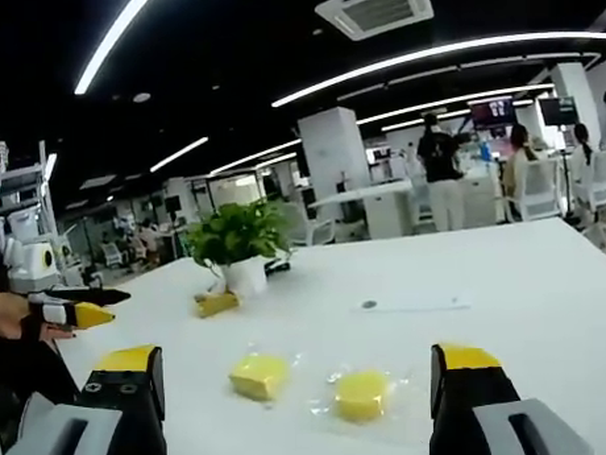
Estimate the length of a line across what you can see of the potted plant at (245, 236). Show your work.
Actual size ~ 28.1 cm
Edge pixels: (220, 267), (272, 204)
Apparent size = sqrt((272 - 220)**2 + (267 - 204)**2) = 82 px
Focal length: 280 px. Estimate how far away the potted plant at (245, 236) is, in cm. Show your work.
Distance = focal length * actual size / apparent size = 280 * 28.1 / 82 = 96.0 cm
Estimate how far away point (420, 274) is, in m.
0.740
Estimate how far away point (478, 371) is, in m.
0.073
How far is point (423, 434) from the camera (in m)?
0.251
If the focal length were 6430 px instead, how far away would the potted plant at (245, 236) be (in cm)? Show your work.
Distance = focal length * actual size / apparent size = 6430 * 28.1 / 82 = 2203.5 cm
